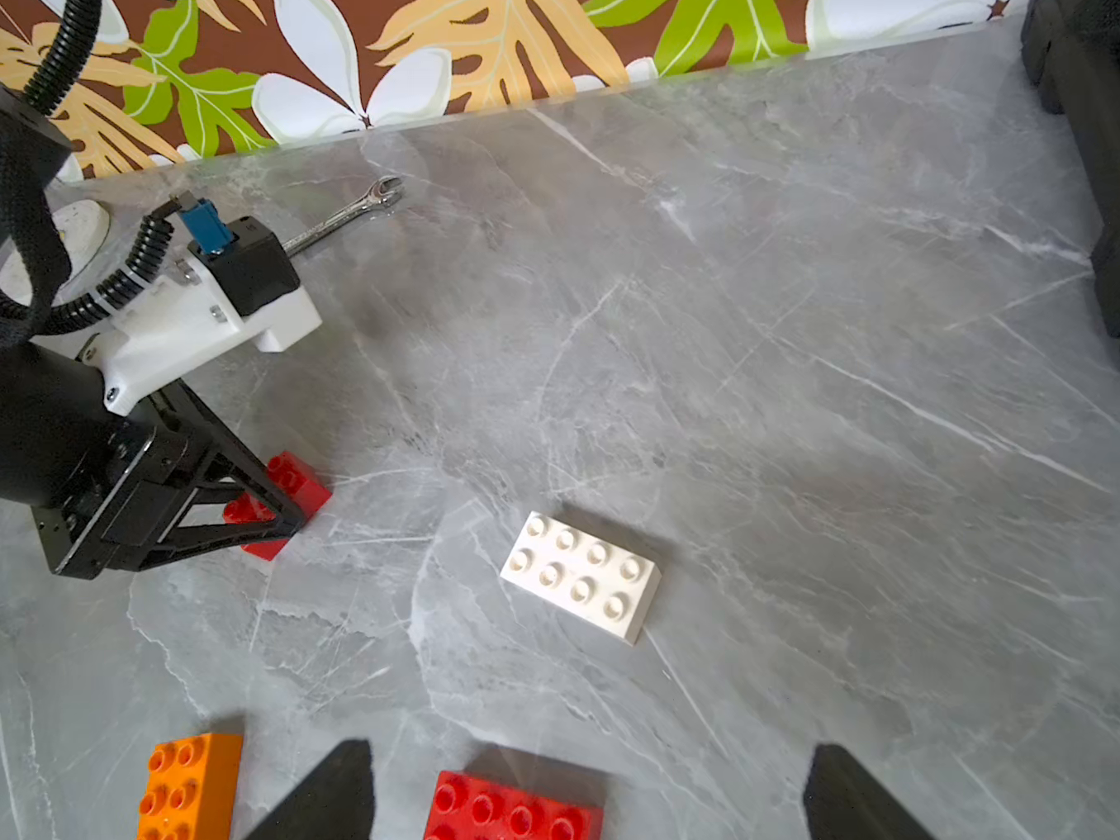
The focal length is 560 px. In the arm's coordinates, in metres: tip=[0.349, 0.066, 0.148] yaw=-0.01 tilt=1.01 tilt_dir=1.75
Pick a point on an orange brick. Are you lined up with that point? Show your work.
Orange brick: pixel (188, 804)
Going straight down, the gripper lands at: (697, 789)
Gap right in the image ≈ -0.222 m
Gap up in the image ≈ -0.007 m
Image right, in the arm's axes = (cos(yaw), sin(yaw)) = (cos(-0.01), sin(-0.01)) = (1.000, -0.010)
Image up, in the arm's axes = (-sin(yaw), cos(yaw)) = (0.010, 1.000)
Move = gap right * image right + gap up * image up = -0.222 * (1.000, -0.010) + (-0.007) * (0.010, 1.000) = (-0.222, -0.005) m
New position = tip + move = (0.349, 0.066) + (-0.222, -0.005) = (0.127, 0.061) m
Distance to move = sqrt((-0.222)^2 + (-0.005)^2) = 0.222 m
Lined up (within 0.02 m)? 0.222 >= 0.02, so no
